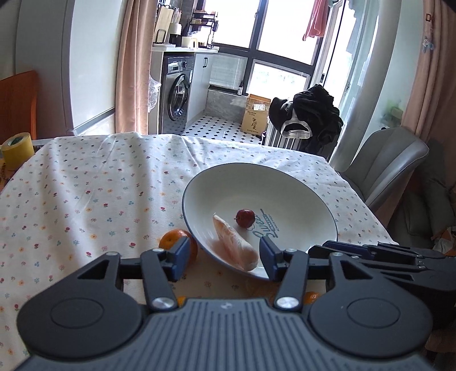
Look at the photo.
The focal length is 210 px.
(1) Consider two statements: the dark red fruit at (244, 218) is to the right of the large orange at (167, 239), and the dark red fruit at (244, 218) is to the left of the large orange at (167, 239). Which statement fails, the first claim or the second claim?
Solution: The second claim.
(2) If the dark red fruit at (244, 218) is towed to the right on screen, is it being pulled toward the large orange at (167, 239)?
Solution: No.
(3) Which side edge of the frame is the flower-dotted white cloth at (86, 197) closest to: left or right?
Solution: Left.
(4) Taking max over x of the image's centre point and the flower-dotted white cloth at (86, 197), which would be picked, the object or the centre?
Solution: The centre.
